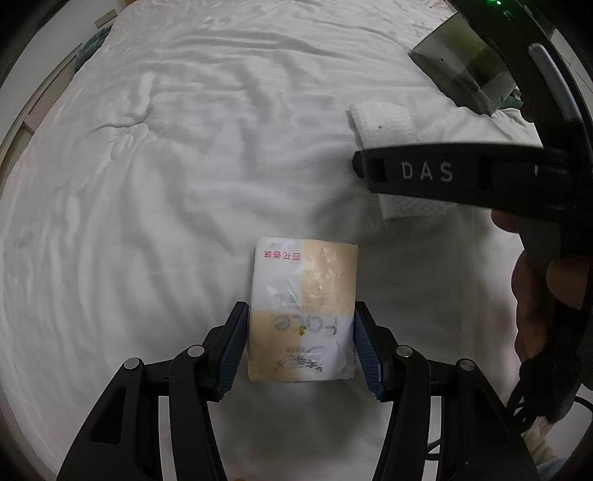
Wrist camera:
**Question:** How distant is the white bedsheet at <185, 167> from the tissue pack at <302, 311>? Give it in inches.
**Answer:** They're about 5.0 inches apart.

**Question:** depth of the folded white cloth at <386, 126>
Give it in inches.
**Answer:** The camera is 6.3 inches from the folded white cloth at <386, 126>.

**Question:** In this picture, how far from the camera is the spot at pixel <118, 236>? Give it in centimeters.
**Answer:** 12.9 centimeters.

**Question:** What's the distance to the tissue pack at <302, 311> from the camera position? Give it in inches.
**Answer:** Looks like 4.0 inches.

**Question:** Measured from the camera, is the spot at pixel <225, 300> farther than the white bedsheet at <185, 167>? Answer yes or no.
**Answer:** no

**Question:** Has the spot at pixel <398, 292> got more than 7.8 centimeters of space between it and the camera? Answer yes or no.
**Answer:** yes

